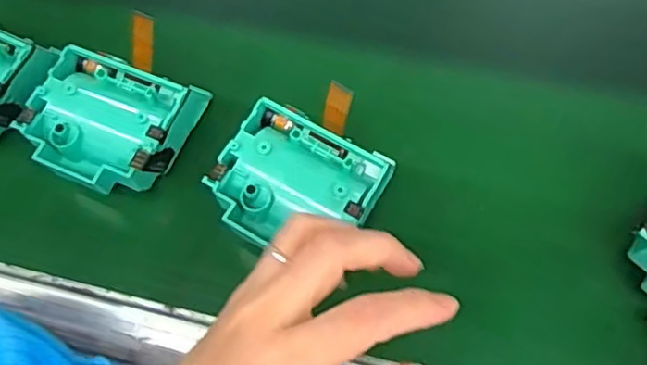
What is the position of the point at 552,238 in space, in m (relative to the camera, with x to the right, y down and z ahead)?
(0.118, 0.027, 0.333)

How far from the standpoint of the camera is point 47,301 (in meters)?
0.328

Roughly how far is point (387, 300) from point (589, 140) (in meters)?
0.200

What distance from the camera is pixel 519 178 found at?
1.149ft

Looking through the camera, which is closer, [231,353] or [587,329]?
[231,353]

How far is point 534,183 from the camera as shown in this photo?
34.8cm

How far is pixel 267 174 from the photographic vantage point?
0.306 meters

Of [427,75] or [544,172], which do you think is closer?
[544,172]

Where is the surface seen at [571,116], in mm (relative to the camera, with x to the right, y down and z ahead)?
(153, -43, 388)

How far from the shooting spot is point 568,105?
40.1 centimetres

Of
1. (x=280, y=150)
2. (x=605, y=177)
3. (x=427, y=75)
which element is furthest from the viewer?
(x=427, y=75)

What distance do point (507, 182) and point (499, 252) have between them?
4.1 centimetres

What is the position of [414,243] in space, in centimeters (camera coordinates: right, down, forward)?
(4.7, 2.9, 33.1)

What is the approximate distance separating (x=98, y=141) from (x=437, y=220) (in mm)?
181

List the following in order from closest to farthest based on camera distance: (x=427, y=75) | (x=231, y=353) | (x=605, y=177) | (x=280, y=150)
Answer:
(x=231, y=353), (x=280, y=150), (x=605, y=177), (x=427, y=75)

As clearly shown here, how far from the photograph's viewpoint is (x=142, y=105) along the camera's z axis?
1.051 feet

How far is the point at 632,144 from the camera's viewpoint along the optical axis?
363 mm

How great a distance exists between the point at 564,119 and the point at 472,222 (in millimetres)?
102

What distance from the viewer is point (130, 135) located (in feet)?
1.019

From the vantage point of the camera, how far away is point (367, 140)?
34.5 cm

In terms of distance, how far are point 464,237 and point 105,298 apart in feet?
0.613

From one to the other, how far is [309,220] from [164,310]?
113 mm
